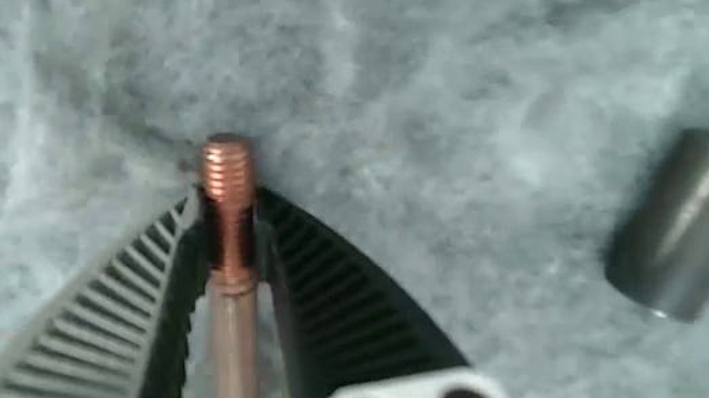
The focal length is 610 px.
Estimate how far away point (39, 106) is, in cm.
11.0
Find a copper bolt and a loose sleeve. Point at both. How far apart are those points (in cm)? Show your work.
Copper bolt: at (225, 274), depth ≈ 11.5 cm
Loose sleeve: at (669, 242), depth ≈ 11.5 cm
Gap in the image plane ≈ 8.3 cm
Depth gap = 11.5 − 11.5 = 0.0 cm
Distance = √(gap in the image plane² + depth gap²) = √(8.3² + 0.0²) = 8.3 cm
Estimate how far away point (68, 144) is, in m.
0.112
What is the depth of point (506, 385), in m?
0.138
